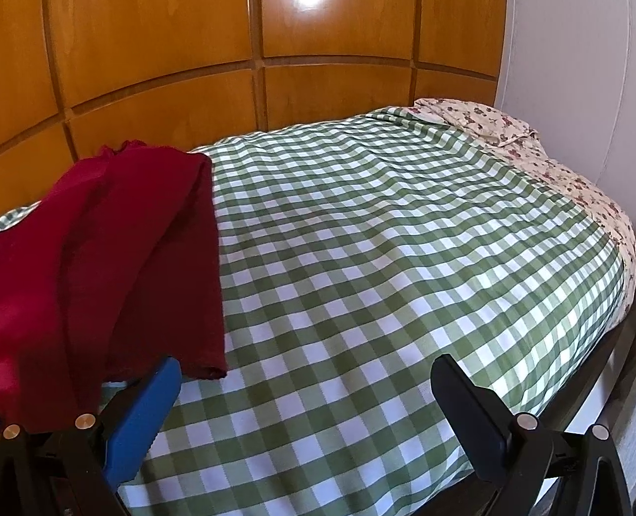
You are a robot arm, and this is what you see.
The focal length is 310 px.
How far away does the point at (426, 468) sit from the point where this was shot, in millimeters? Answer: 154
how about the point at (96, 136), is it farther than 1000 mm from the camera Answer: Nope.
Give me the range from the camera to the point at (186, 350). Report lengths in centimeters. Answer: 17.9
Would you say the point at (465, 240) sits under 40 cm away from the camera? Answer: Yep.
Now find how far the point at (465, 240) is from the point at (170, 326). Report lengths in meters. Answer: 0.292
